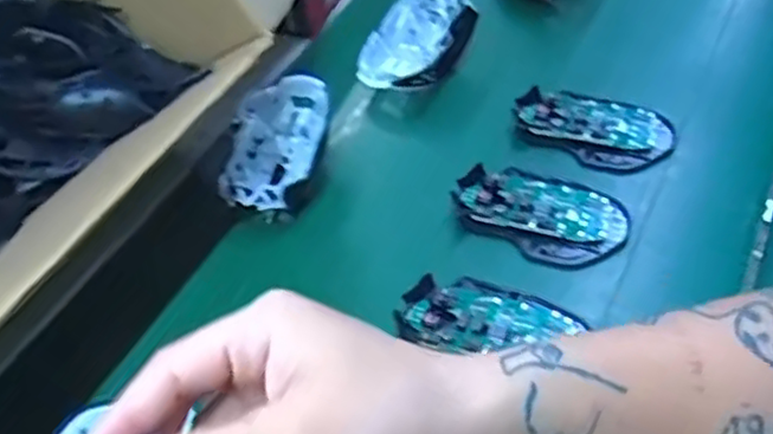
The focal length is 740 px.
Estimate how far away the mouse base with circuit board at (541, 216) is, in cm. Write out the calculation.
Edges: (452, 197), (628, 239)
Actual size ≈ 12.2 cm
Size in pixels = √((628 − 452)² + (239 − 197)²) = 181 px
Depth = focal length × actual size / size in pixels = 740 × 12.2 / 181 = 49.9 cm
